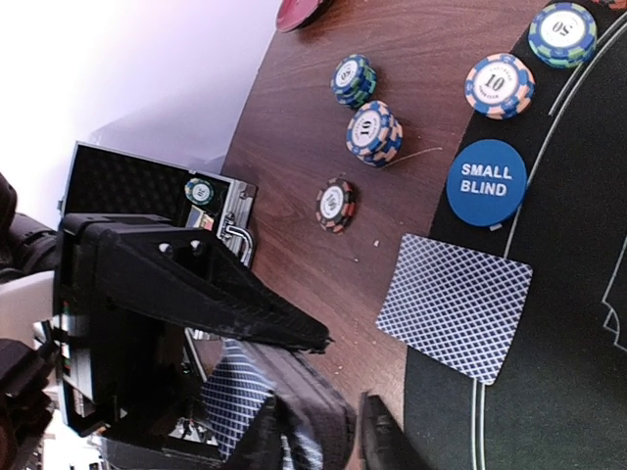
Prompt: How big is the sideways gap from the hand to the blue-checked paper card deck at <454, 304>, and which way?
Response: right by 7.1 centimetres

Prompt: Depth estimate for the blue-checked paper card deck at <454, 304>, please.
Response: 16.7 centimetres

